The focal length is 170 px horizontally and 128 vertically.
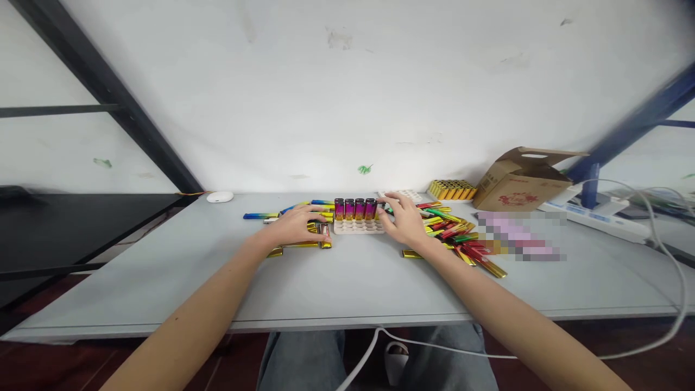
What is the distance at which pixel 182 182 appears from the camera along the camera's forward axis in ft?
1.610

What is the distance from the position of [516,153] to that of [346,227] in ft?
1.587

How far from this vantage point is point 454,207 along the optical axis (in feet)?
1.639

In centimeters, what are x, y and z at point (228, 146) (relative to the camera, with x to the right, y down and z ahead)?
(-30.8, -16.5, 43.4)

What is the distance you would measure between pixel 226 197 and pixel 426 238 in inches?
20.81

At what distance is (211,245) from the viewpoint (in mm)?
339

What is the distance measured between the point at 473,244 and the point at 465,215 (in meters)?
0.134

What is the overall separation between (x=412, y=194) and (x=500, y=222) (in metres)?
0.231

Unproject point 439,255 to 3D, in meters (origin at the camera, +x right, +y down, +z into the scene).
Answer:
(0.148, 0.130, 0.288)

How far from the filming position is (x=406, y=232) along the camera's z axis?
0.317m

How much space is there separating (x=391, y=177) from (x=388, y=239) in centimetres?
26.0

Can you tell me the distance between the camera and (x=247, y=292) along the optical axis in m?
0.251

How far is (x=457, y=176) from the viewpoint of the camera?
54.8cm

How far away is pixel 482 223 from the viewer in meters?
0.456

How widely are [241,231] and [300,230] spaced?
0.156 meters

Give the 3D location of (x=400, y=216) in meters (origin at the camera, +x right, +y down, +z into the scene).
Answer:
(0.092, 0.051, 0.320)

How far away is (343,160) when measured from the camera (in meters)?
0.478

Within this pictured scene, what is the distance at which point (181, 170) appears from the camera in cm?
47.0
